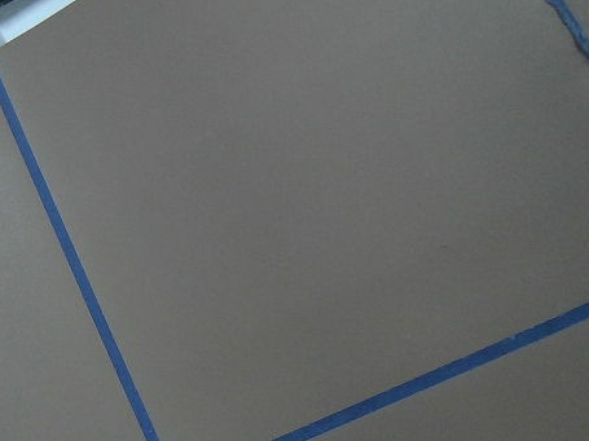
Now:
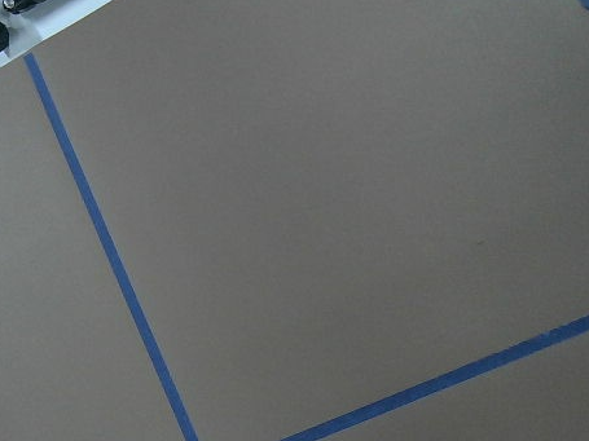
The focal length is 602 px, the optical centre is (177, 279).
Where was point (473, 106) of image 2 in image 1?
[436, 107]
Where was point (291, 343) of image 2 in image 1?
[257, 352]
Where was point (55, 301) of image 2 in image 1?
[18, 313]
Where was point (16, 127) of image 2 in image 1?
out of view
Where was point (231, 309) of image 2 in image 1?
[195, 318]
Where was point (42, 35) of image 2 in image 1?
[5, 38]
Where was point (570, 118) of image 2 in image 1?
[534, 118]
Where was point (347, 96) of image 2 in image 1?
[309, 98]
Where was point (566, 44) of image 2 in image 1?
[530, 42]
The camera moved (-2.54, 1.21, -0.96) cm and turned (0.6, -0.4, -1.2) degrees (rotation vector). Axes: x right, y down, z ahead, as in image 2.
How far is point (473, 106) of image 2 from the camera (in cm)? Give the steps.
Match in image 1: (436, 107)
Lens distortion: small
Without the rotation = (436, 107) rotated by (-0.6, 0.4, 1.2) degrees = (444, 119)
Parallax in x = 444 − 473 = -29 px
Pixels from centre = 444 − 177 = 267 px
Depth = (focal length × move right − pixels from centre × move ahead) ÷ parallax = (602 × (-2.54) − 267 × (-0.96)) ÷ (-29) = (-1529.08 − (-256.32)) ÷ (-29) = -1272.76 ÷ (-29) = 43.9 cm
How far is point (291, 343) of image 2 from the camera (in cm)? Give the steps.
Match in image 1: (257, 352)
Lens distortion: small
Without the rotation = (257, 352) rotated by (-0.6, 0.4, 1.2) degrees = (260, 360)
Parallax in x = 260 − 291 = -31 px
Pixels from centre = 260 − 177 = 83 px
Depth = (focal length × move right − pixels from centre × move ahead) ÷ parallax = (602 × (-2.54) − 83 × (-0.96)) ÷ (-31) = (-1529.08 − (-79.68)) ÷ (-31) = -1449.4 ÷ (-31) = 46.8 cm
